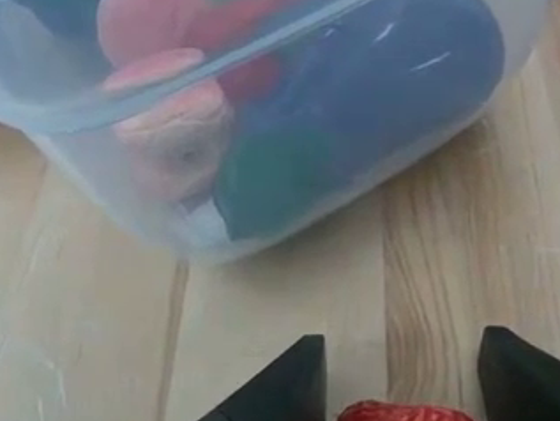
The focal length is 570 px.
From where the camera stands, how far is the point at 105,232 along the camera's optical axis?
0.139 meters

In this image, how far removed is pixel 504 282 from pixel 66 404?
0.299 ft

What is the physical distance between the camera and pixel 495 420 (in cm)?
9.0

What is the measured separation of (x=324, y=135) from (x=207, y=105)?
22 millimetres

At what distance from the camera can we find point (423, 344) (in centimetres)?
10.8

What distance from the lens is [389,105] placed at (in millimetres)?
106

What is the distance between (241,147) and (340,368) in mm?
46

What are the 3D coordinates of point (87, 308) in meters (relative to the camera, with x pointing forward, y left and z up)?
(0.128, 0.041, -0.021)

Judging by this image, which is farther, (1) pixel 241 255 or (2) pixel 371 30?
(1) pixel 241 255

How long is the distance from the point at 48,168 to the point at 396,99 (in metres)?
0.092

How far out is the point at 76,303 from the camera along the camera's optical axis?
12.9 centimetres

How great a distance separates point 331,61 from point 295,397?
54 mm

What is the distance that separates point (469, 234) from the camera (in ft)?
0.393

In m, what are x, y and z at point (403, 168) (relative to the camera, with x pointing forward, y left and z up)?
(0.126, -0.028, 0.009)

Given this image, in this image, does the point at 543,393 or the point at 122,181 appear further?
the point at 122,181

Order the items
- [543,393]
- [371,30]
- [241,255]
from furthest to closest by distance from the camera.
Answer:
1. [241,255]
2. [371,30]
3. [543,393]

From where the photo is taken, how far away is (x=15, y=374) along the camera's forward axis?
123 millimetres

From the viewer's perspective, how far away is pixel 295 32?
0.092 m

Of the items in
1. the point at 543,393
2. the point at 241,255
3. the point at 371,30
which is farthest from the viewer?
the point at 241,255

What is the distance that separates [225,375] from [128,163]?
46mm

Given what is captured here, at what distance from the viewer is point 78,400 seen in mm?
117

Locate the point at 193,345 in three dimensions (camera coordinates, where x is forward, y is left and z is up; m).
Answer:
(0.118, 0.017, -0.028)

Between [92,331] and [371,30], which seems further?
[92,331]
